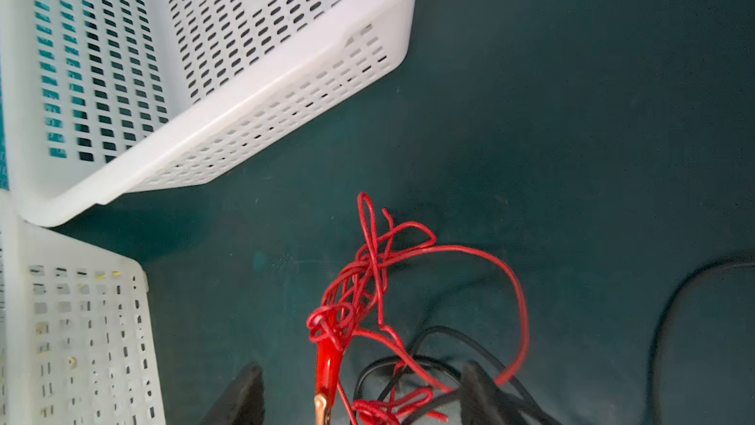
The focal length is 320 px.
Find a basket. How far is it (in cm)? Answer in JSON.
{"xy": [188, 33], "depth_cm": 29.7}
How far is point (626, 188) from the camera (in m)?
0.17
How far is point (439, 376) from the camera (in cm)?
8.0
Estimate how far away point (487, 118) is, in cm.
20.1
